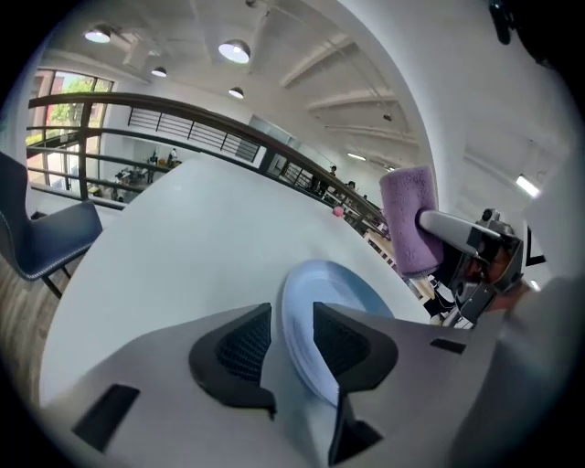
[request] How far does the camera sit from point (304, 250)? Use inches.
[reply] Point (304, 250) sits about 14 inches away.
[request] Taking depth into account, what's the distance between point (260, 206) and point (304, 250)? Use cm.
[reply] It's about 20 centimetres.
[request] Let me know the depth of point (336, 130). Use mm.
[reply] 5070 millimetres.
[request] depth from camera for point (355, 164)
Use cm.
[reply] Maybe 604 centimetres.
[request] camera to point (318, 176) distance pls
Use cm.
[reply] 107 centimetres, roughly.
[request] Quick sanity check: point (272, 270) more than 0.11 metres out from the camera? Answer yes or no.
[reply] yes
